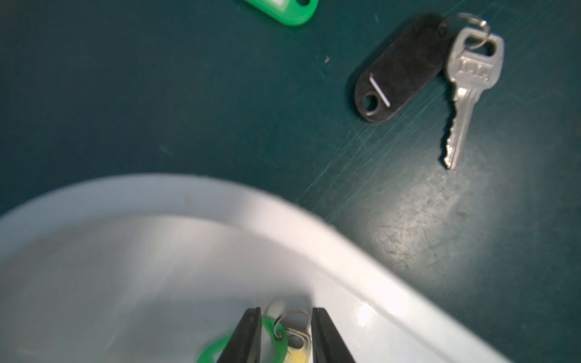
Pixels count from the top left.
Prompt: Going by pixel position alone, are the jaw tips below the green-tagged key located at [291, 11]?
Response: yes

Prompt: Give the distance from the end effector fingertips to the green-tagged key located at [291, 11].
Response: 12cm

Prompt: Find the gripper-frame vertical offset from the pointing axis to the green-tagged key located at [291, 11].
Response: 11cm up

